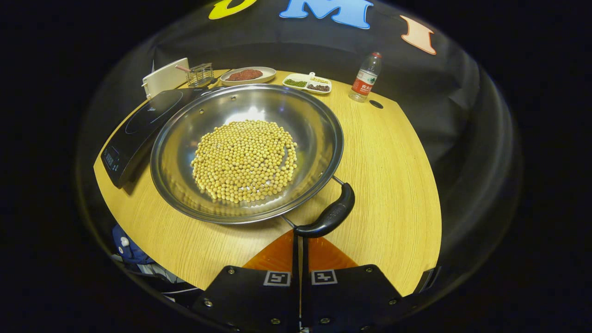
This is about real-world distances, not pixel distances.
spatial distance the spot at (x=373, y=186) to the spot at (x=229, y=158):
23.8 centimetres
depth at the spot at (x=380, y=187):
22.8 centimetres
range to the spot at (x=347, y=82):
49.7 centimetres
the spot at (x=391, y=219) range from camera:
19.1 centimetres
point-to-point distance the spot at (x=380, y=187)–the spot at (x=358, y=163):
6.3 centimetres
